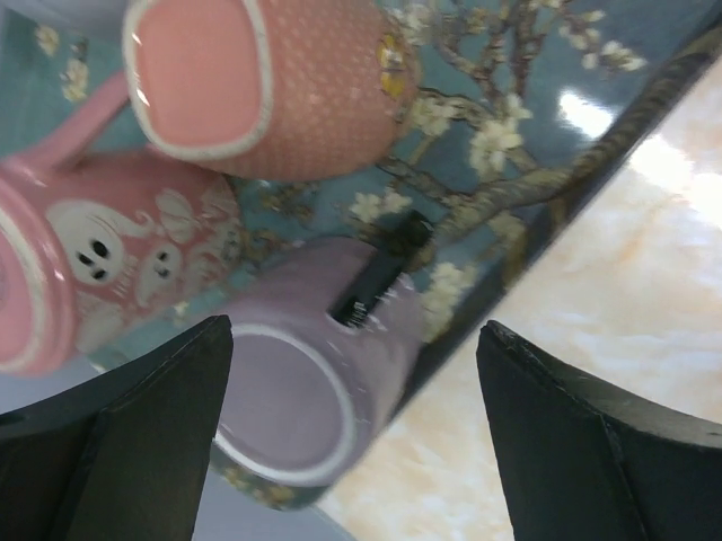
### Taking image rows numbered from the top, is the row of the lilac mug near x=315, y=361 minus the row of the pink ghost mug near x=89, y=265 negative or positive?
(a) positive
(b) negative
a

### With y pointing up, when moving the mouse from the salmon dotted mug near x=304, y=90 to the lilac mug near x=315, y=361, is the vertical offset negative or positive?
(a) negative
(b) positive
a

### Within the frame, could more equal-width items be lined up side by side to the right of the pink ghost mug near x=89, y=265 than to its left?
(a) yes
(b) no
a

### If this photo were mirrored by mistake, on which side of the pink ghost mug near x=89, y=265 would the lilac mug near x=315, y=361 appear, right or left?
(a) left
(b) right
a

